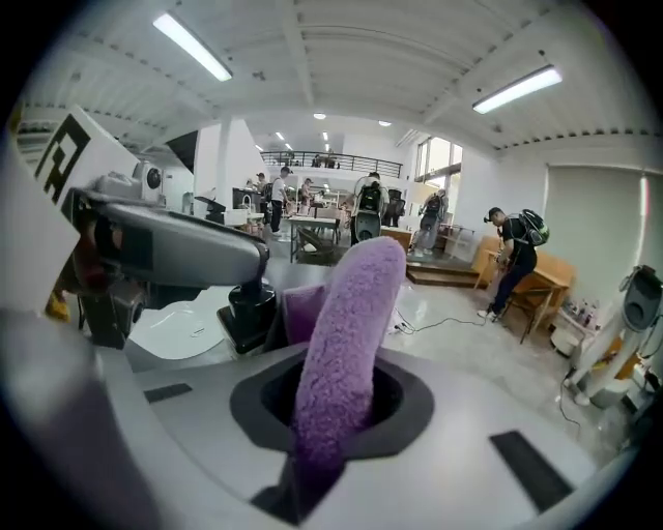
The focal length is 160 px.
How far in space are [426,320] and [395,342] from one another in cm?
54.8

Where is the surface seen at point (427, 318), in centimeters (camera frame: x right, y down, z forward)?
(101.8, 58.7, 153.5)

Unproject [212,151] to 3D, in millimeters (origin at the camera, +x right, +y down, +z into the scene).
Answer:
(-2833, -2639, 2578)

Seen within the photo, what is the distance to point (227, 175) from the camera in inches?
92.01

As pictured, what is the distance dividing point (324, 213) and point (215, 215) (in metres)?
2.462

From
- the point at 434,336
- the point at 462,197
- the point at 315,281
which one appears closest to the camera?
the point at 315,281

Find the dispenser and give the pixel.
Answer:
(249, 310)

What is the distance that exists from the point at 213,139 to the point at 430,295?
17.572 ft

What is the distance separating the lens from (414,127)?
2.125m

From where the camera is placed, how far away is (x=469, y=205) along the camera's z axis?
9.669ft

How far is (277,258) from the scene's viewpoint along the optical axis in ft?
9.684

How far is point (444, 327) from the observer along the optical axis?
137.8 centimetres

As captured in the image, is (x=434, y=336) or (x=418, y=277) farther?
(x=418, y=277)

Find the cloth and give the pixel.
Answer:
(347,331)

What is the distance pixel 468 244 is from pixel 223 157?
532.2cm

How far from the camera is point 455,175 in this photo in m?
3.909

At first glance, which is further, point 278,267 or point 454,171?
point 454,171

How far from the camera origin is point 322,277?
0.437 m

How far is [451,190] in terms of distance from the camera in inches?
164.04
